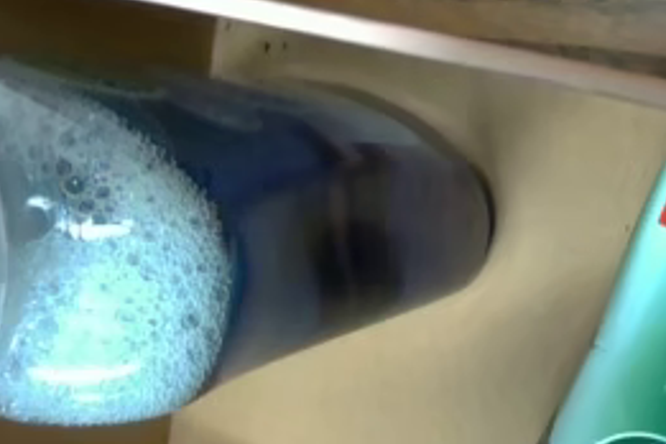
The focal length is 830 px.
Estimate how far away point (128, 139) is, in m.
0.098
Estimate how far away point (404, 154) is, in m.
0.158
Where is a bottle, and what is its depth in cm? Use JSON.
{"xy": [3, 238], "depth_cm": 9.1}
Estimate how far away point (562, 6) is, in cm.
17.7
